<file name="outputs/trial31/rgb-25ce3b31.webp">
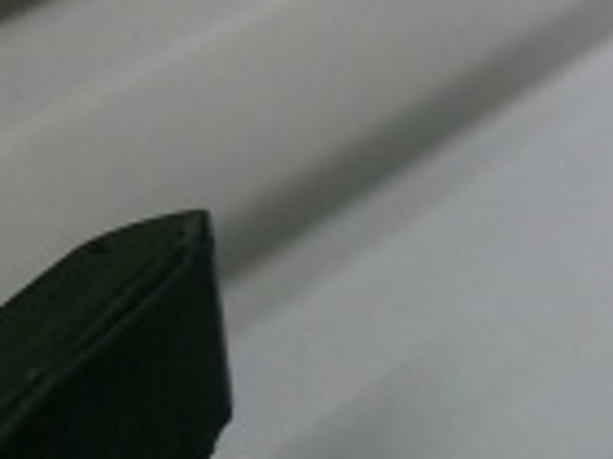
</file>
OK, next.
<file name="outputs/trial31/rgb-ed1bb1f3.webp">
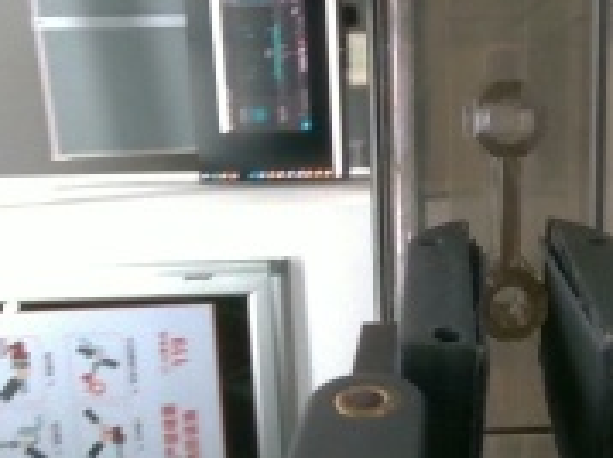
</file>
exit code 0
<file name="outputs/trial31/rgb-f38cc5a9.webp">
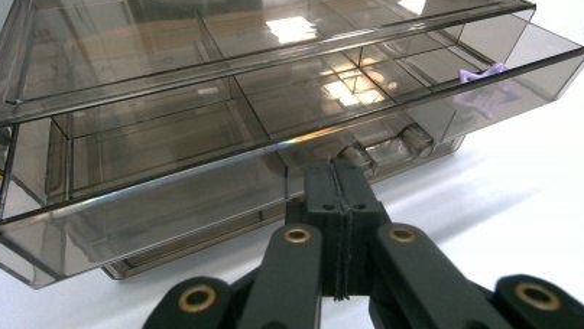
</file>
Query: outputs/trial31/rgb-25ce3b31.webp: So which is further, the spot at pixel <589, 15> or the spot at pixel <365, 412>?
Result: The spot at pixel <589, 15> is the farther one.
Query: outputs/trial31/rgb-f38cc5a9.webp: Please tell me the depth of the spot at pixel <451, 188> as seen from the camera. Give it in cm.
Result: 21.0 cm from the camera.
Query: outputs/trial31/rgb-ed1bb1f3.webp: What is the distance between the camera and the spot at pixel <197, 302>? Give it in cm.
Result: Its depth is about 143.4 cm.
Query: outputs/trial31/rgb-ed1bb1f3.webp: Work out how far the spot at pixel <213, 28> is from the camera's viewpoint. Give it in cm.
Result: 177.1 cm or so.
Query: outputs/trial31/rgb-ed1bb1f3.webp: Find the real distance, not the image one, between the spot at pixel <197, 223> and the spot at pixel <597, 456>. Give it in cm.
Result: Roughly 136.0 cm in a straight line.
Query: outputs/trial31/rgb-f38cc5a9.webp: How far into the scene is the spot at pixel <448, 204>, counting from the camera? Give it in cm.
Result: I'd say 20.2 cm.
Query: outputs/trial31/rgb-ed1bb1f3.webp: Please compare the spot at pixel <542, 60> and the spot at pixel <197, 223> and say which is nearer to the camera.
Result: The spot at pixel <542, 60> is in front.
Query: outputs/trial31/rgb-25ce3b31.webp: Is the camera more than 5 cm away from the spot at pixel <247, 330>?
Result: yep
